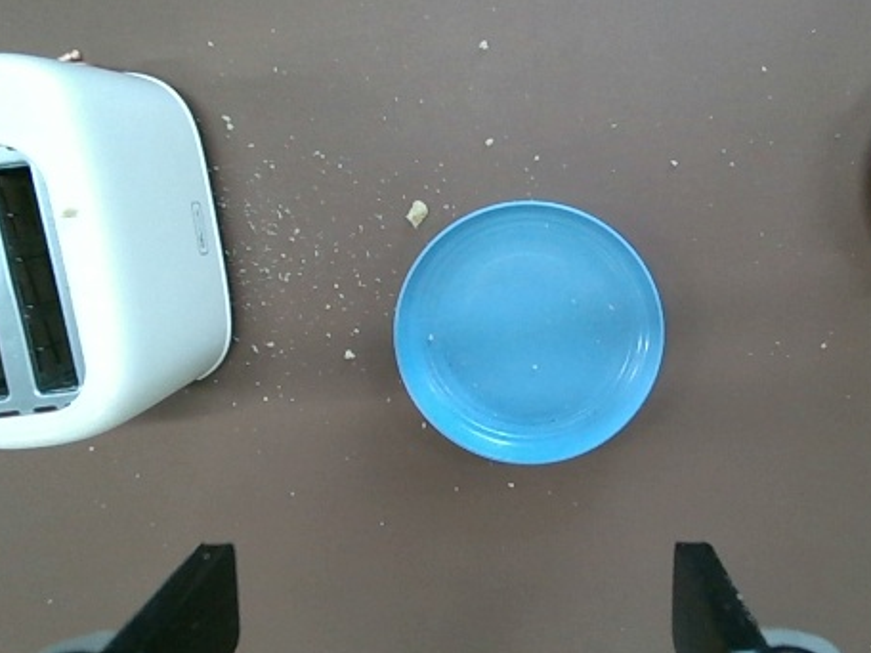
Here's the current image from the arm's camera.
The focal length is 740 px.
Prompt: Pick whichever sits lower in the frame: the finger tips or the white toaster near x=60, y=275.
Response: The finger tips.

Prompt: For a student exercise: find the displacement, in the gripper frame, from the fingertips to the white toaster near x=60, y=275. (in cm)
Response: 23.1 cm left / 4.3 cm up / 23.8 cm forward.

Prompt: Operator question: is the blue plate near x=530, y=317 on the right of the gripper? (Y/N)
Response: Y.

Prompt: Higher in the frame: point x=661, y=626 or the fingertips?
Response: The fingertips.

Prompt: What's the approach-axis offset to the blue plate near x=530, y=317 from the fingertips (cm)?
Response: ~39.6 cm.

